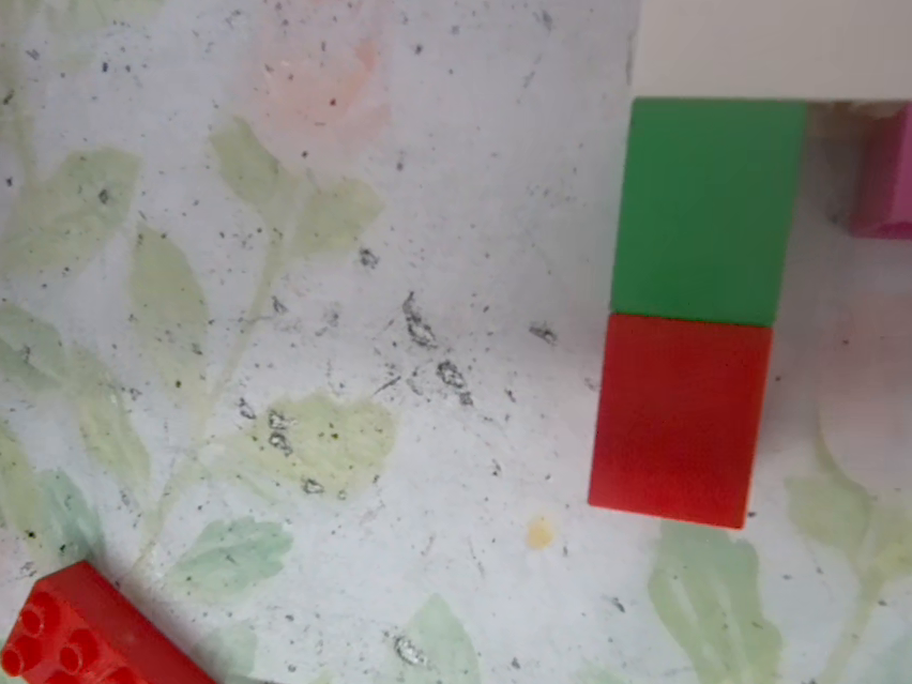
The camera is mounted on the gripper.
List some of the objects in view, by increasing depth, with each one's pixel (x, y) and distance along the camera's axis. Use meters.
- green toy brick: [710, 187], 0.138 m
- red toy brick: [681, 404], 0.145 m

